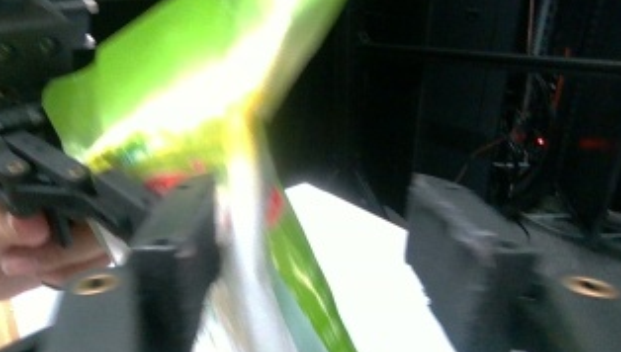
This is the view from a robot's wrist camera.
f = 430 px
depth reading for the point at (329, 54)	1.580 meters
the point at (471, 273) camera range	0.076 meters
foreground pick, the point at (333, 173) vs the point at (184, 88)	The point at (184, 88)
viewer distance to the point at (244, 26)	0.118 meters
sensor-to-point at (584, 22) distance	1.704 meters
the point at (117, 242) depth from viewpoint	0.158 meters
